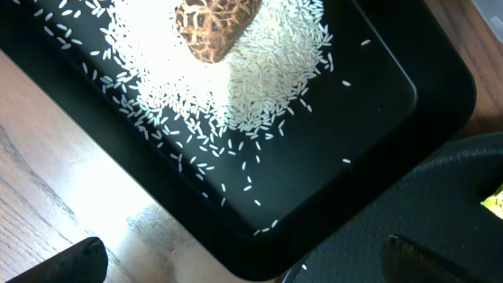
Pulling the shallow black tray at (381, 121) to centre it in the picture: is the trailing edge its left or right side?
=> right
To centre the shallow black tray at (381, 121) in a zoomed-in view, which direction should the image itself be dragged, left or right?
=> left
